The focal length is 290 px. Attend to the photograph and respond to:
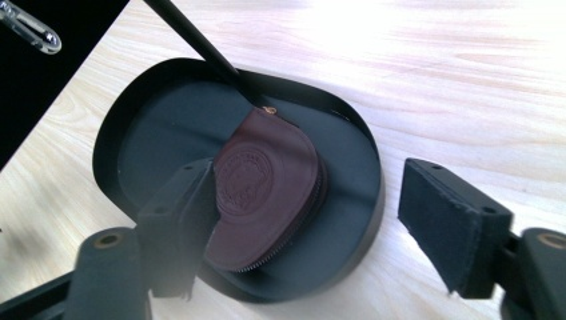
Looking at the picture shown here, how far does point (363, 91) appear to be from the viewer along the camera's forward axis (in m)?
0.225

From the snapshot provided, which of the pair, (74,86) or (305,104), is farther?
(74,86)

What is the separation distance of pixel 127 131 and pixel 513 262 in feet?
1.136

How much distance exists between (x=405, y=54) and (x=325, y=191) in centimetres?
12.6

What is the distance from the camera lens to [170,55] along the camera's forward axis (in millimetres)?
358

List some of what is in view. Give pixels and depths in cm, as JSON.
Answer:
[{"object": "pouch", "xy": [267, 191], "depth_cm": 18.7}, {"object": "tray", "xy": [152, 134], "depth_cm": 30.8}]

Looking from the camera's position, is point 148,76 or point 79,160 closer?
point 148,76

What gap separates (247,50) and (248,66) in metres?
0.023

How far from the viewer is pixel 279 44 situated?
0.284m

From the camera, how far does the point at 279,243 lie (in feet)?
0.588

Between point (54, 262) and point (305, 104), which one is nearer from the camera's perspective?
point (305, 104)

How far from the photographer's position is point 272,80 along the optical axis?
23.2 cm

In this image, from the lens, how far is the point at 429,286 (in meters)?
0.160

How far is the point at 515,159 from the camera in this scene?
16.7 centimetres

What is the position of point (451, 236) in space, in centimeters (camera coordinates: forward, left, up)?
(7.5, -4.4, -2.0)

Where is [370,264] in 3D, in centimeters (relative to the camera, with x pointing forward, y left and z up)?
(17.6, -5.4, -6.4)

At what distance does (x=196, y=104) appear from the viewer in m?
0.296

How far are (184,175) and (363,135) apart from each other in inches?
5.83
